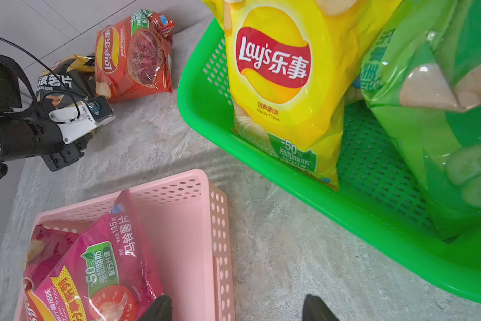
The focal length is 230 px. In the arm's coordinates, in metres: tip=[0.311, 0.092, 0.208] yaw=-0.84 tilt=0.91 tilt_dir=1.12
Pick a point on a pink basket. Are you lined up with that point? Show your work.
Pink basket: at (182, 206)
Where the gripper would land if lowered straight down: (311, 279)
Error right in the image ≈ -0.184 m
Error up in the image ≈ 0.093 m
Image right, in the arm's axes = (cos(yaw), sin(yaw)) = (cos(-0.84), sin(-0.84)) = (0.667, -0.745)
Image up, in the arm's axes = (-sin(yaw), cos(yaw)) = (0.745, 0.667)
Move = error right × image right + error up × image up = -0.184 × (0.667, -0.745) + 0.093 × (0.745, 0.667) = (-0.053, 0.199) m
New position = tip + move = (0.311, 0.092) + (-0.053, 0.199) = (0.258, 0.291) m
Distance to move = √((-0.053)² + 0.199²) = 0.206 m
Lined up (within 0.02 m)? 0.206 ≥ 0.02, so no
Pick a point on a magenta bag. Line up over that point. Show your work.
Magenta bag: at (92, 284)
Where the gripper would land if lowered straight down: (311, 279)
Error right in the image ≈ -0.230 m
Error up in the image ≈ -0.007 m
Image right, in the arm's axes = (cos(yaw), sin(yaw)) = (cos(-0.84), sin(-0.84)) = (0.667, -0.745)
Image up, in the arm's axes = (-sin(yaw), cos(yaw)) = (0.745, 0.667)
Move = error right × image right + error up × image up = -0.230 × (0.667, -0.745) + (-0.007) × (0.745, 0.667) = (-0.159, 0.167) m
New position = tip + move = (0.311, 0.092) + (-0.159, 0.167) = (0.152, 0.259) m
Distance to move = √((-0.159)² + 0.167²) = 0.231 m
Lined up to begin with (within 0.02 m)? 0.231 ≥ 0.02, so no
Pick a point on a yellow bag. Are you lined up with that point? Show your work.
Yellow bag: at (310, 12)
Where the gripper would land if lowered straight down: (311, 279)
Error right in the image ≈ 0.042 m
Error up in the image ≈ 0.164 m
Image right, in the arm's axes = (cos(yaw), sin(yaw)) = (cos(-0.84), sin(-0.84)) = (0.667, -0.745)
Image up, in the arm's axes = (-sin(yaw), cos(yaw)) = (0.745, 0.667)
Move = error right × image right + error up × image up = 0.042 × (0.667, -0.745) + 0.164 × (0.745, 0.667) = (0.150, 0.078) m
New position = tip + move = (0.311, 0.092) + (0.150, 0.078) = (0.461, 0.170) m
Distance to move = √(0.150² + 0.078²) = 0.169 m
Lined up (within 0.02 m)? 0.169 ≥ 0.02, so no
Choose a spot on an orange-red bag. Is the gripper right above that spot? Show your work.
Orange-red bag: at (133, 43)
Where the gripper would land if lowered straight down: (311, 279)
Error right in the image ≈ -0.254 m
Error up in the image ≈ 0.354 m
Image right, in the arm's axes = (cos(yaw), sin(yaw)) = (cos(-0.84), sin(-0.84)) = (0.667, -0.745)
Image up, in the arm's axes = (-sin(yaw), cos(yaw)) = (0.745, 0.667)
Move = error right × image right + error up × image up = -0.254 × (0.667, -0.745) + 0.354 × (0.745, 0.667) = (0.094, 0.425) m
New position = tip + move = (0.311, 0.092) + (0.094, 0.425) = (0.405, 0.517) m
Distance to move = √(0.094² + 0.425²) = 0.435 m
Lined up (within 0.02 m)? 0.435 ≥ 0.02, so no
